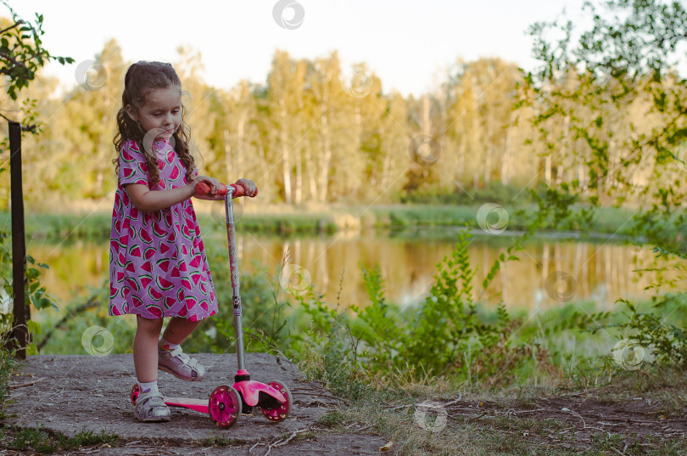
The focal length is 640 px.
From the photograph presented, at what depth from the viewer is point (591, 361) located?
177 inches

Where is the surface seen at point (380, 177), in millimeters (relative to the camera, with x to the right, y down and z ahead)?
(1913, -2595, 32969)

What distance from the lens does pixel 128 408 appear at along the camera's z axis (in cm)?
276

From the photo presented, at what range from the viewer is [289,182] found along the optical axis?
105 feet

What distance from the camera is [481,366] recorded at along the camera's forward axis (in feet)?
16.0

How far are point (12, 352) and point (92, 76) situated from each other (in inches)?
121

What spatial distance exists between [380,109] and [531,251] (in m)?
16.0

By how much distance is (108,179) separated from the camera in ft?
86.3

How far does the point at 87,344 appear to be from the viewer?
240 inches

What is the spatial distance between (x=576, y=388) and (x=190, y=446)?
2.44 m

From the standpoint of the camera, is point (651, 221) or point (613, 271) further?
point (613, 271)

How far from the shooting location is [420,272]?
15.0m

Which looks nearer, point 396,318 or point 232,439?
point 232,439

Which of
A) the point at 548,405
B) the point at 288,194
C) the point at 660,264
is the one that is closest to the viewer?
the point at 548,405

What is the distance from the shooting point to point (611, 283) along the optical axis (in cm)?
1466

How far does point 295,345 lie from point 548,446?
8.23 feet

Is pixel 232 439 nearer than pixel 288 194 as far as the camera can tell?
Yes

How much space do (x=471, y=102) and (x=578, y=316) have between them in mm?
25780

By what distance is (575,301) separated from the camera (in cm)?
1139

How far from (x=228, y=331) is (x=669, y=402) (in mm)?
3149

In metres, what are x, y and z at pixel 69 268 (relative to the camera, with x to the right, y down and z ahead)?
(-6.33, 0.94, 14.71)

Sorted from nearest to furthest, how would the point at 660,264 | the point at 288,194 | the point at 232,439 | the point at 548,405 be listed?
1. the point at 232,439
2. the point at 548,405
3. the point at 660,264
4. the point at 288,194

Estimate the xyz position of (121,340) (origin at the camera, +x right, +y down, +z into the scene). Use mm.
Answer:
(-2536, 1290, 7270)
